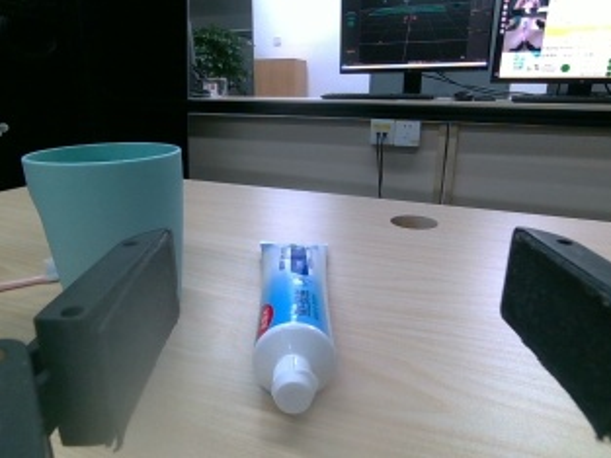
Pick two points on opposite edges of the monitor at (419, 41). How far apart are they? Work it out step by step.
Physical size ≈ 58.5 cm
Edge pixels: (340, 41), (490, 41)
Size in pixels = 490 - 340 = 150 px
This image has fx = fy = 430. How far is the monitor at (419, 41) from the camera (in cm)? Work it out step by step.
Distance = focal length × physical size / size in pixels = 430 × 58.5 / 150 = 167.7 cm
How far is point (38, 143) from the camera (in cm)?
133.1
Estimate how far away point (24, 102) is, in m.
1.276
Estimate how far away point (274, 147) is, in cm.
161.9
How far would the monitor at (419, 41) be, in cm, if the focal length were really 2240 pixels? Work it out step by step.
Distance = focal length × physical size / size in pixels = 2240 × 58.5 / 150 = 873.6 cm
